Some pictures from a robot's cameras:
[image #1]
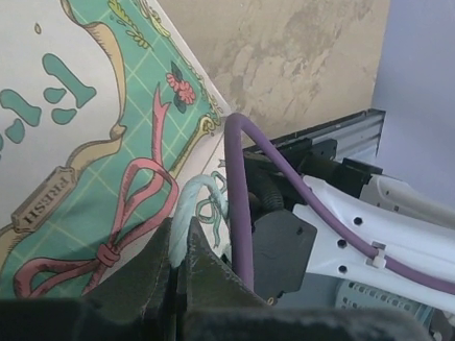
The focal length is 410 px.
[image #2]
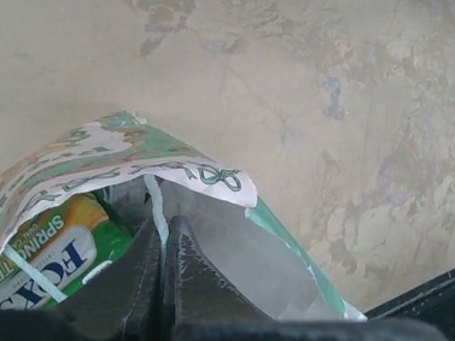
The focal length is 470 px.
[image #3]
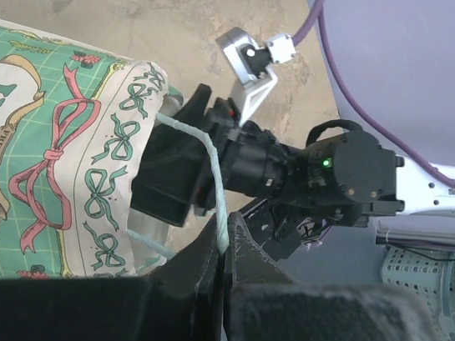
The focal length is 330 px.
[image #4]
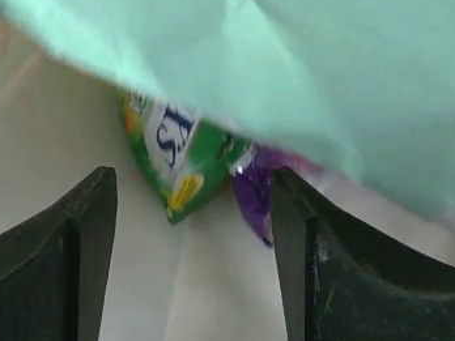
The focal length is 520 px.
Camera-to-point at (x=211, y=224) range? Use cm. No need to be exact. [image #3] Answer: roughly 13 centimeters
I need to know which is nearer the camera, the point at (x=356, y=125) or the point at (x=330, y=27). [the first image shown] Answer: the point at (x=330, y=27)
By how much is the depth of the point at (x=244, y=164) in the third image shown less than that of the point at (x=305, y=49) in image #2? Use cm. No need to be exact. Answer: 30 centimeters
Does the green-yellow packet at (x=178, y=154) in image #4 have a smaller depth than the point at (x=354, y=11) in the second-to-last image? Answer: yes
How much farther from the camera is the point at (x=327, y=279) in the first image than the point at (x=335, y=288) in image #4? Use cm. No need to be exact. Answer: 78 centimeters
